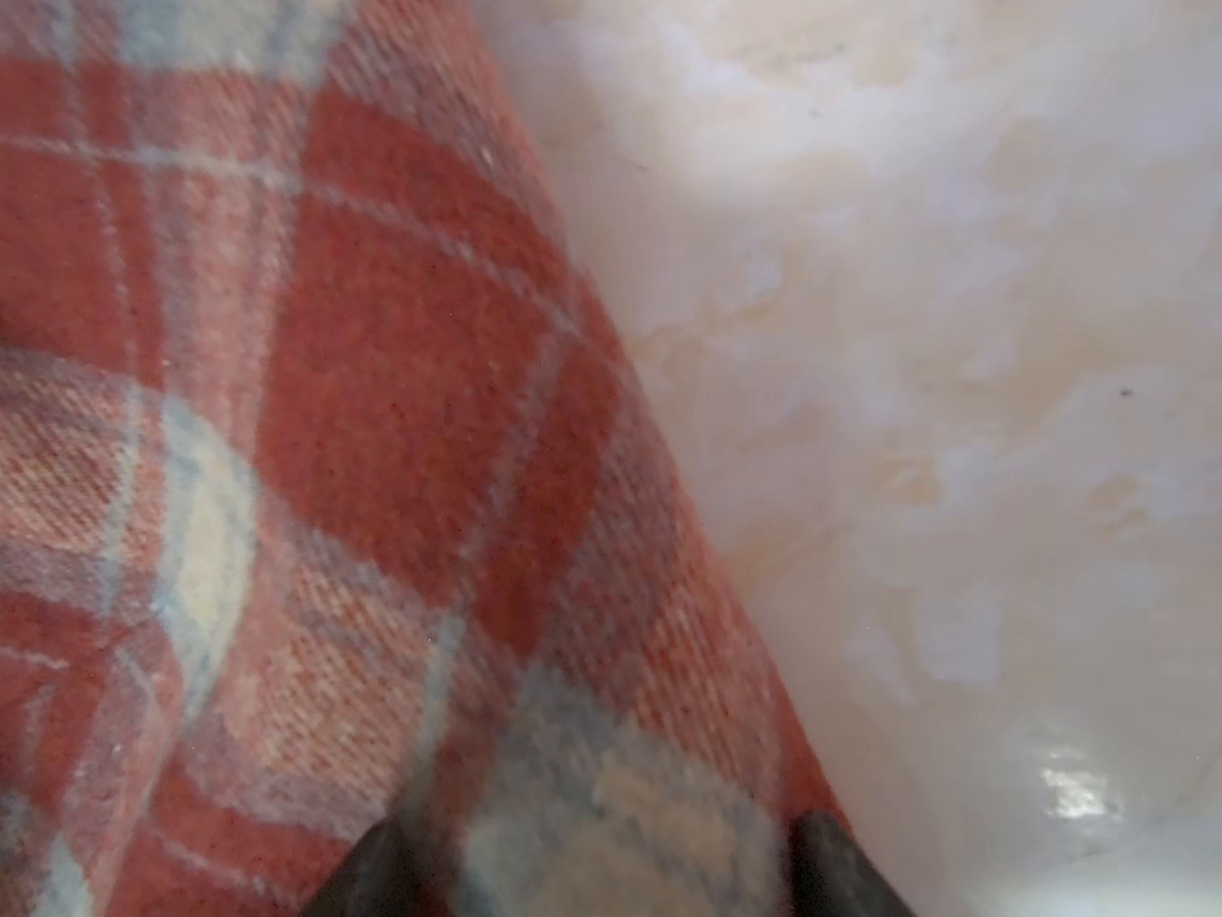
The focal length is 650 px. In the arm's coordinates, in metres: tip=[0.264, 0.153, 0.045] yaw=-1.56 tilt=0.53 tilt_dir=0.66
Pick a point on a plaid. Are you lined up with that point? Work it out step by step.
Plaid: at (199, 546)
Spot straight below the gripper: (649, 750)
Error right in the picture: about -0.067 m
Error up in the picture: about 0.040 m
Picture right, in the arm's axes = (cos(yaw), sin(yaw)) = (cos(-1.56), sin(-1.56)) = (0.011, -1.000)
Picture up, in the arm's axes = (-sin(yaw), cos(yaw)) = (1.000, 0.011)
Move = error right * picture right + error up * picture up = -0.067 * (0.011, -1.000) + 0.040 * (1.000, 0.011) = (0.039, 0.067) m
New position = tip + move = (0.264, 0.153) + (0.039, 0.067) = (0.303, 0.220) m
Distance to move = sqrt(0.039^2 + 0.067^2) = 0.078 m
Lined up (within 0.02 m)? 0.078 >= 0.02, so no
